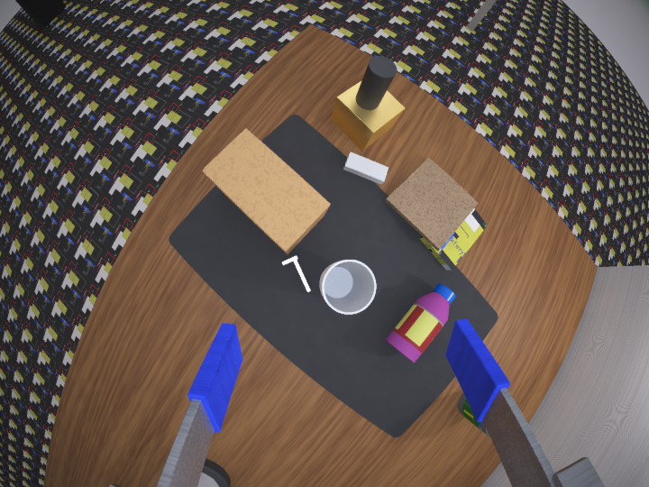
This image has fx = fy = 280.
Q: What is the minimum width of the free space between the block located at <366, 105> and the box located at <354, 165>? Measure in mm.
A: 14
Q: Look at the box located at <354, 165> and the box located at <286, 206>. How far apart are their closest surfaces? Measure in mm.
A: 66
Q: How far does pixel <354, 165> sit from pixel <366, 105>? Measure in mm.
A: 80
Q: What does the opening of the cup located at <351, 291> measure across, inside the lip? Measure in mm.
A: 51
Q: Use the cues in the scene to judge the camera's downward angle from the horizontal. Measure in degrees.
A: 83
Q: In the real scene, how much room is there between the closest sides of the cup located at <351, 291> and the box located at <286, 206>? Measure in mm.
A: 43
